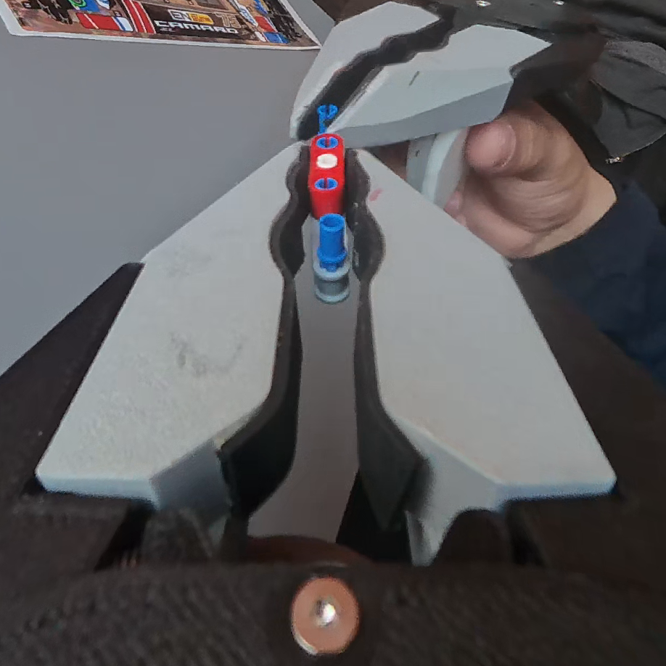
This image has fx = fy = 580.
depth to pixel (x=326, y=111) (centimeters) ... 14.2
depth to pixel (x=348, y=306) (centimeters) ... 24.1
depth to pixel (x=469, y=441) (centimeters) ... 7.3
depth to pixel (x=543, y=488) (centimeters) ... 6.9
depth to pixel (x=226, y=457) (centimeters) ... 7.2
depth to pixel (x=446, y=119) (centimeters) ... 15.4
